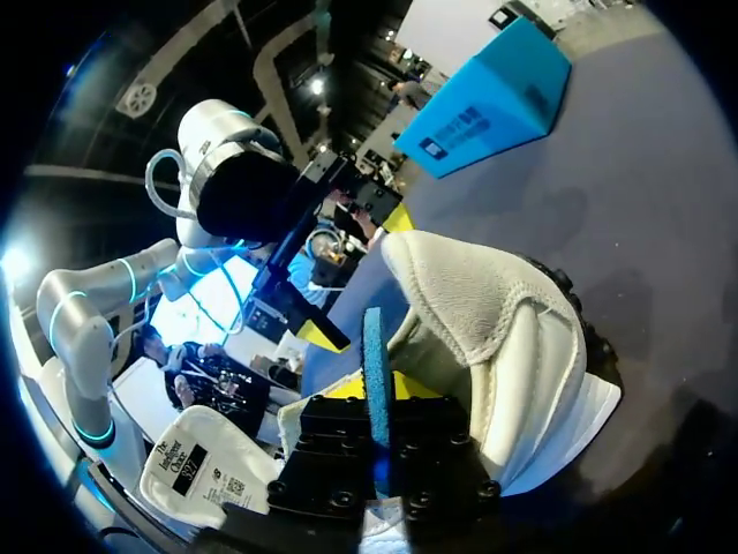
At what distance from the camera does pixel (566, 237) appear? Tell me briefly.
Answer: 150 mm or so.
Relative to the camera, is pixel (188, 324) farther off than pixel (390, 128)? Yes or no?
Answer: No
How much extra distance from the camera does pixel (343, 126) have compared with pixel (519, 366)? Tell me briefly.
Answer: About 6095 mm further away.
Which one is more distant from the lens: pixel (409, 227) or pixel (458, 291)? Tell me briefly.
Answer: pixel (409, 227)
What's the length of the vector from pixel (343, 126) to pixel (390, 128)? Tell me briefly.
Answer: Just about 1441 mm.
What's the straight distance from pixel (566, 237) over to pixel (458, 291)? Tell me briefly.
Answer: About 153 mm, straight-line.
